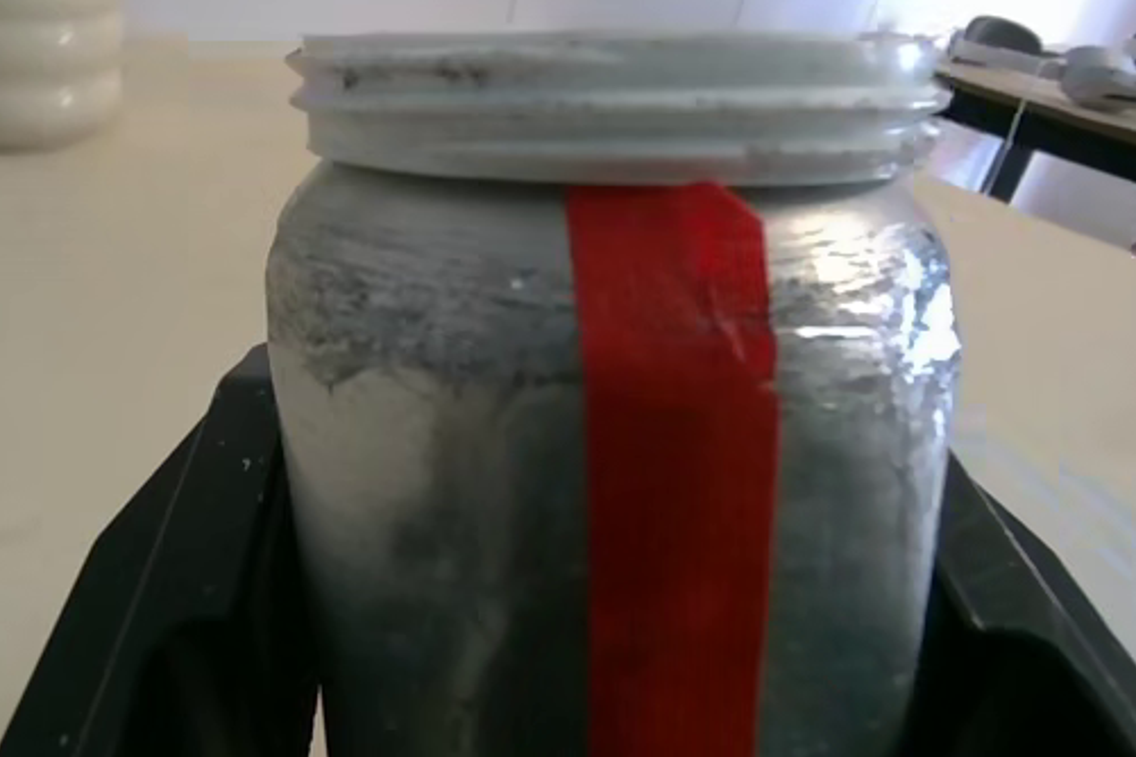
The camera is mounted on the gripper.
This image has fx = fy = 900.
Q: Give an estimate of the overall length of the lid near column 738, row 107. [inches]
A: Probably 1.7 inches.
